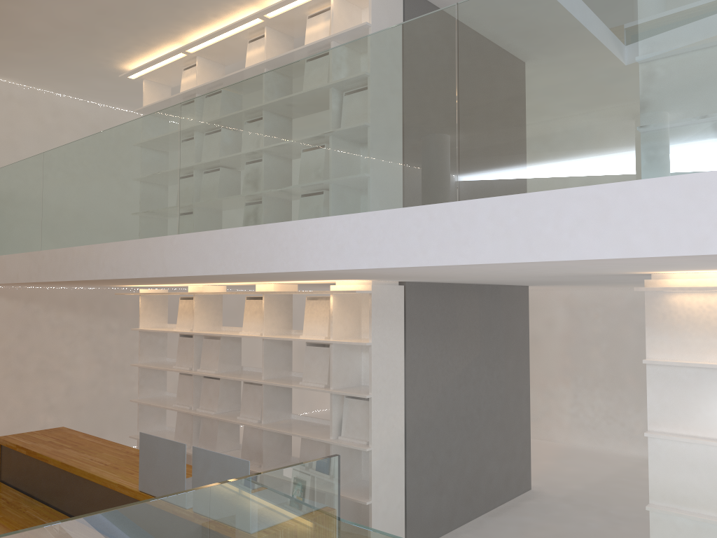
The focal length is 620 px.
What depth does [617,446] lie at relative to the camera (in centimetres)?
693

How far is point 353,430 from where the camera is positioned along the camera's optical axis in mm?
4098

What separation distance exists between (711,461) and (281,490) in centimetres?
184

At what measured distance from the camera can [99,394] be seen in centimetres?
686

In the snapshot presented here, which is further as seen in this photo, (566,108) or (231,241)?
(231,241)

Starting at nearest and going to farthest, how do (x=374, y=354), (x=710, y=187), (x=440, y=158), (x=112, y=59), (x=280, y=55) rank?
(x=710, y=187)
(x=440, y=158)
(x=374, y=354)
(x=280, y=55)
(x=112, y=59)

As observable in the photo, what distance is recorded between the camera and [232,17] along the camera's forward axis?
4813mm

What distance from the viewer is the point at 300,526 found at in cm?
249

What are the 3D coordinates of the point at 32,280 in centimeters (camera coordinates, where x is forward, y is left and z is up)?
(448, 235, -8)

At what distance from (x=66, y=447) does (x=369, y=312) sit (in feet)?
8.29

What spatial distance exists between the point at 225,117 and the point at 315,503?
1949 mm

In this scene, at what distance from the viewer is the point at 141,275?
3508mm

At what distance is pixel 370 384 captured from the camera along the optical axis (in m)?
3.94

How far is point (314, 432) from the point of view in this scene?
171 inches

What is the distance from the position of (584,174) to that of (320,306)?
2642 mm

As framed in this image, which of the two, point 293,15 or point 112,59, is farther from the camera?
point 112,59

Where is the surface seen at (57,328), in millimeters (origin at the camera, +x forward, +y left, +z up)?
(6540, 3167, -623)

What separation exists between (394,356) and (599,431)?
407cm

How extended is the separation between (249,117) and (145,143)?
38.3 inches

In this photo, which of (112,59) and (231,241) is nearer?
(231,241)

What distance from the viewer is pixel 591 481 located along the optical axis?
5807 millimetres

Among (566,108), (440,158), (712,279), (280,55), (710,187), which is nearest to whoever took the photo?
(710,187)

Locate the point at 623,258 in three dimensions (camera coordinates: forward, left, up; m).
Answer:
(1.79, -0.76, 0.03)
